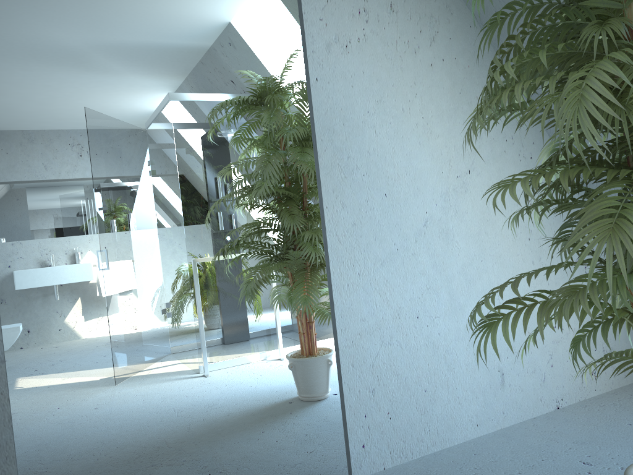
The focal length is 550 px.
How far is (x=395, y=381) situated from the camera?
2.20 m

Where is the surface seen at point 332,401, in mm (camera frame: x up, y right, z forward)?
(-626, 62, 2089)

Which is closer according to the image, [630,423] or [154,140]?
[154,140]

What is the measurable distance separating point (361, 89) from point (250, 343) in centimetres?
108

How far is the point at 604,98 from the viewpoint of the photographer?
3.92 feet

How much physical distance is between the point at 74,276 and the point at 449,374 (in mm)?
1524

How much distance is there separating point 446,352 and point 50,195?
163cm

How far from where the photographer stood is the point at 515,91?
3.92ft

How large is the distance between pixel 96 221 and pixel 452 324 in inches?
58.1

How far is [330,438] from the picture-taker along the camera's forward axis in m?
2.08

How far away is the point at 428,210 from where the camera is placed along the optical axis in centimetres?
231

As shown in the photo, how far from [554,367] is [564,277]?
432mm

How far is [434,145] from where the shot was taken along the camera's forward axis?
234cm

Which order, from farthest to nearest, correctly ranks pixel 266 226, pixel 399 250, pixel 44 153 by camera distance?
pixel 399 250, pixel 266 226, pixel 44 153

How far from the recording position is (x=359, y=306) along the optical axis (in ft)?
7.02

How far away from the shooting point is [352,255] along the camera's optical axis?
2135 millimetres

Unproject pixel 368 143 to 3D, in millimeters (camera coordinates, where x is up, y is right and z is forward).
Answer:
(374, 209, 2190)

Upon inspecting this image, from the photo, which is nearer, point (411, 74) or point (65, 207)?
point (65, 207)

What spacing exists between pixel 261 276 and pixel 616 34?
1300 millimetres

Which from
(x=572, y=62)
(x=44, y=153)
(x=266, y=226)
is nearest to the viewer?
(x=572, y=62)

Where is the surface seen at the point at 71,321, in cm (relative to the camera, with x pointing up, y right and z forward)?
(-26, -76, 169)

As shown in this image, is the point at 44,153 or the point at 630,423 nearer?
the point at 44,153

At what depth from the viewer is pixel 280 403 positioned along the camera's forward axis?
199cm
